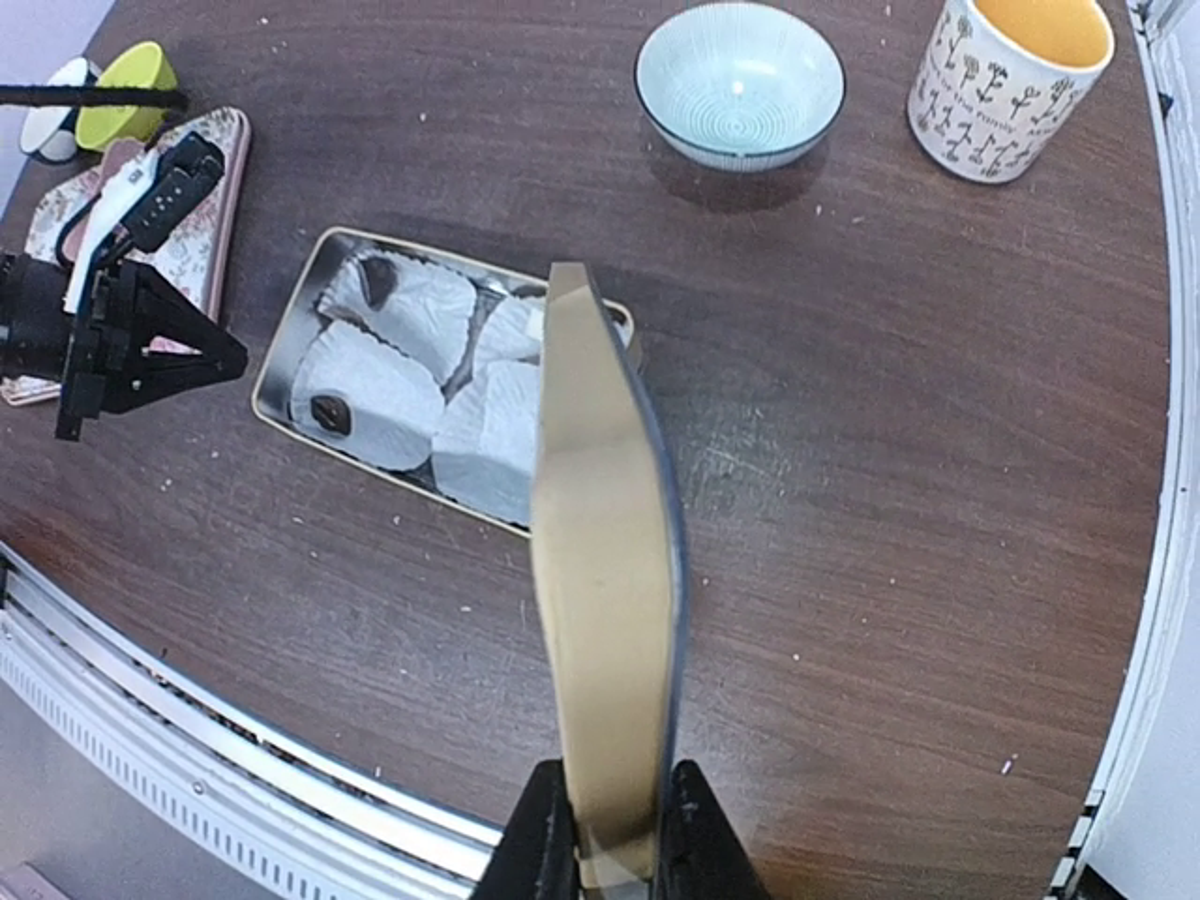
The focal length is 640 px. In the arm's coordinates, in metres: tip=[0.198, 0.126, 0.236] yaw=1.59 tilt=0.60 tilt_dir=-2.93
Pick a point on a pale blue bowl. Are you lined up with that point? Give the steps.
Pale blue bowl: at (739, 83)
Spot straight below the gripper: (678, 629)
Offset right in the picture ≈ 0.052 m
Offset up in the picture ≈ 0.306 m
Picture right, in the arm's axes = (cos(yaw), sin(yaw)) = (cos(1.59), sin(1.59)) = (-0.019, 1.000)
Picture up, in the arm's axes = (-sin(yaw), cos(yaw)) = (-1.000, -0.019)
Move = offset right × picture right + offset up × picture up = 0.052 × (-0.019, 1.000) + 0.306 × (-1.000, -0.019) = (-0.307, 0.046) m
Target = tip + move = (0.198, 0.126) + (-0.307, 0.046) = (-0.109, 0.172) m
Length of the move = √((-0.307)² + 0.046²) = 0.310 m
Lined up (within 0.02 m)? 0.310 ≥ 0.02, so no
